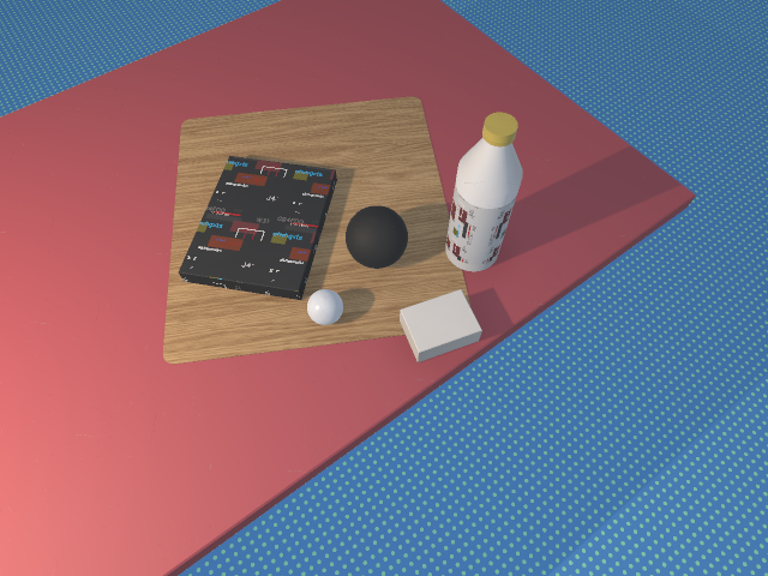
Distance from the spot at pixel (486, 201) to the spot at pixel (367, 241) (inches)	5.4
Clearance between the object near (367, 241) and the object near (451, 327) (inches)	2.3
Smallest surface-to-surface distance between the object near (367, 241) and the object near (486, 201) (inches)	1.9
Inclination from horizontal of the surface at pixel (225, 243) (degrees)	0
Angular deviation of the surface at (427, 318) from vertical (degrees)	90
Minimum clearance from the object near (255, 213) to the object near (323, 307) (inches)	0.6
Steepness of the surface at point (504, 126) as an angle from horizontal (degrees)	0
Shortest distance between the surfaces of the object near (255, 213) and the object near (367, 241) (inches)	1.6
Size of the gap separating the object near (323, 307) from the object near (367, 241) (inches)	1.8
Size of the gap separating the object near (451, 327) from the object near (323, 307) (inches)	2.5
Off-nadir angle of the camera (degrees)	30
